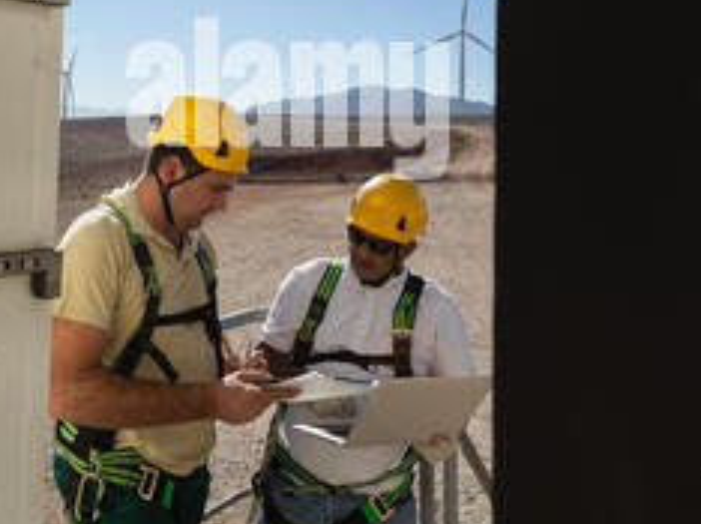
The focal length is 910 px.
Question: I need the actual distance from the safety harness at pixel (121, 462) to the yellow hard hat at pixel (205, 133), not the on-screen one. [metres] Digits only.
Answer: 0.871

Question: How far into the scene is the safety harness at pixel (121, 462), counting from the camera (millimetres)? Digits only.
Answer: 2281

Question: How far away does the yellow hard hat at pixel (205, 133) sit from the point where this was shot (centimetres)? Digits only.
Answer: 246.3

